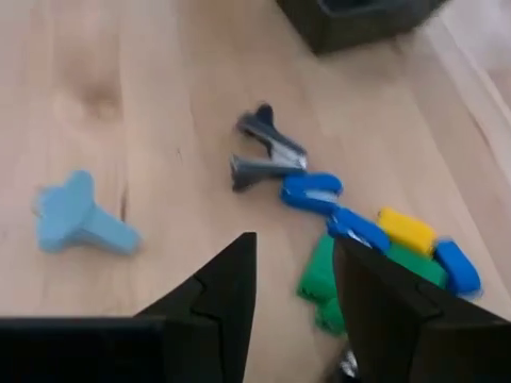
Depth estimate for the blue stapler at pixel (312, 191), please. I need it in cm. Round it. Roughly 22 cm from the viewpoint.
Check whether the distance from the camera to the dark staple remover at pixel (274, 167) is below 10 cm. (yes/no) No
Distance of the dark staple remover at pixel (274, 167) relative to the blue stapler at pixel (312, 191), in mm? I get 29 mm.
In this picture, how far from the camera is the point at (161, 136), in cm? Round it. The point at (161, 136) sits about 24 cm away.
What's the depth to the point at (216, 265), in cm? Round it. I'd estimate 8 cm.
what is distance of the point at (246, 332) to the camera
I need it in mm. Looks like 87 mm.
